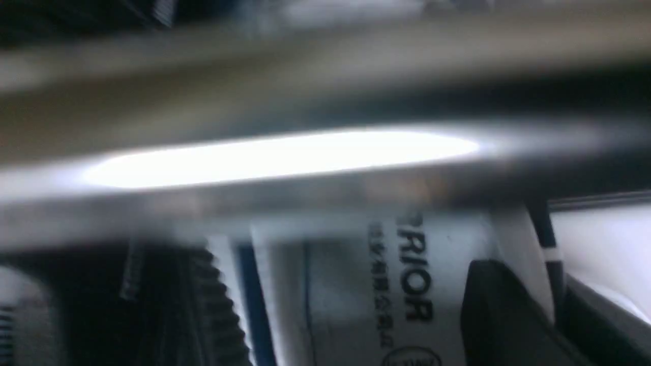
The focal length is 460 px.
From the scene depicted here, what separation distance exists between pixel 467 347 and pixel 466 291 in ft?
0.042

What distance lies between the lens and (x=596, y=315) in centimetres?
8.8

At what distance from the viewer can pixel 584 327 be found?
90mm

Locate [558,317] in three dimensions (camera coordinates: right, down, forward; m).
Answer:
(0.048, 0.027, 0.096)

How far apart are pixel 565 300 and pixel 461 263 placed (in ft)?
0.091

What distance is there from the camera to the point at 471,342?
10.4 cm

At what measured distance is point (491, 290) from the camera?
9.8cm

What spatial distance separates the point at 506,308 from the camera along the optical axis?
0.297 ft

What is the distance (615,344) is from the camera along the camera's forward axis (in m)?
0.082

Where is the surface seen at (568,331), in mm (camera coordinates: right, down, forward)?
(49, 29, 94)

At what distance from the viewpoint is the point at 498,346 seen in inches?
3.18

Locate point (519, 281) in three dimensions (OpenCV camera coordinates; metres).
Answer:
(0.042, 0.020, 0.101)

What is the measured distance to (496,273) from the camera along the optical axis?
10.8 cm

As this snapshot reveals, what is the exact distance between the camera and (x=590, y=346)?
0.286 feet

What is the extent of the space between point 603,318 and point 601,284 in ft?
0.495
